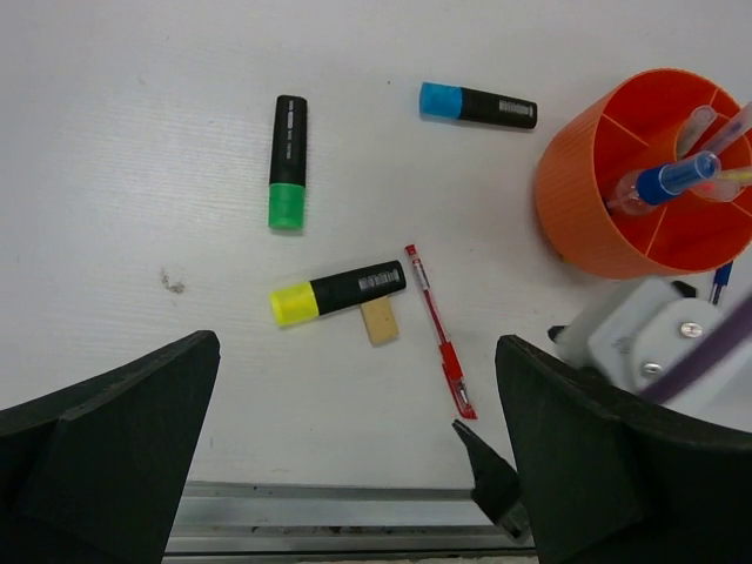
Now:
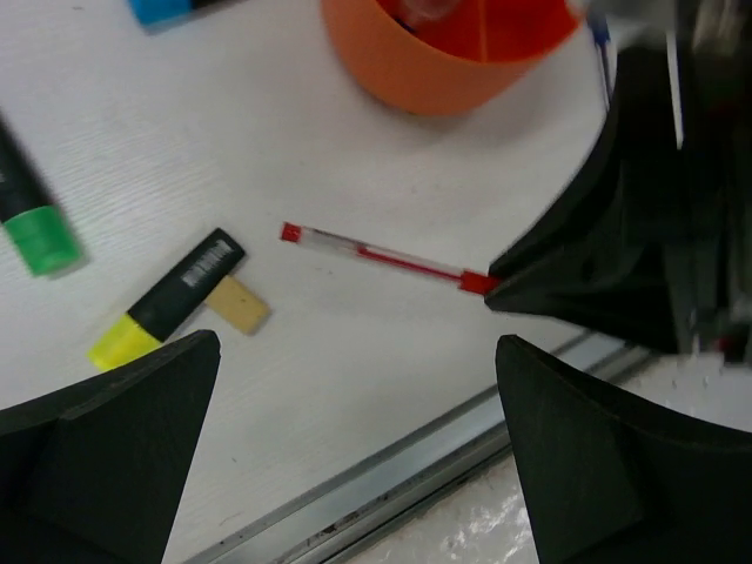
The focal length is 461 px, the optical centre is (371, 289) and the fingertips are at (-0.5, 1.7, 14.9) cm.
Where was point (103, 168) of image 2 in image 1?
[346, 183]
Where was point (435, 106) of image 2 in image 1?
[584, 263]
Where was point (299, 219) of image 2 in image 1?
[448, 284]
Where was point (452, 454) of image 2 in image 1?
[456, 528]
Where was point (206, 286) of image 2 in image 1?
[369, 294]
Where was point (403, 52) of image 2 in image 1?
[592, 220]
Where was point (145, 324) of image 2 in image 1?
[317, 296]
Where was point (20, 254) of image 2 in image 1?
[268, 206]
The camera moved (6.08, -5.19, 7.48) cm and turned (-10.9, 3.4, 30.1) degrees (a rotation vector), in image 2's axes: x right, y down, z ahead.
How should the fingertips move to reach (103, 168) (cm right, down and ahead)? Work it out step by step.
In image 1: (346, 183)
Lens distortion: small
With the camera's turn undone = (346, 183) rotated by (10.9, -3.4, -30.1) degrees = (240, 125)
Shift in x = 240 - 103 = 137 px
Pixels from centre = 240 - 371 = -131 px
Depth = (focal length * move right - pixels from centre * move ahead) / shift = (461 * 6.08 - (-131) * 7.48) / 137 = (2802.88 - (-979.88)) / 137 = 3782.76 / 137 = 27.6 cm
Right of the camera ≈ -16.2 cm
Down from the camera ≈ -7.3 cm
From the fingertips = (right, down, depth) - fingertips = (-16.2, -7.3, 27.6) - (-0.5, 1.7, 14.9) = (-15.7, -9.0, 12.7) cm
Would closing now pinch that exact spot? no
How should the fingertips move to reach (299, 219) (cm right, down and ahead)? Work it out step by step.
In image 1: (448, 284)
Lens distortion: small
With the camera's turn undone = (448, 284) rotated by (10.9, -3.4, -30.1) degrees = (387, 167)
Shift in x = 387 - 299 = 88 px
Pixels from centre = 387 - 371 = 16 px
Depth = (focal length * move right - pixels from centre * move ahead) / shift = (461 * 6.08 - 16 * 7.48) / 88 = (2802.88 - 119.68) / 88 = 2683.2 / 88 = 30.5 cm
Right of the camera = (x - centre x) * depth / focal length = (299 - 371) * 30.5 / 461 = -4.8 cm
Down from the camera = (y - centre y) * depth / focal length = (219 - 289) * 30.5 / 461 = -4.6 cm
From the fingertips = (right, down, depth) - fingertips = (-4.8, -4.6, 30.5) - (-0.5, 1.7, 14.9) = (-4.3, -6.3, 15.6) cm
Would closing now pinch that exact spot? no
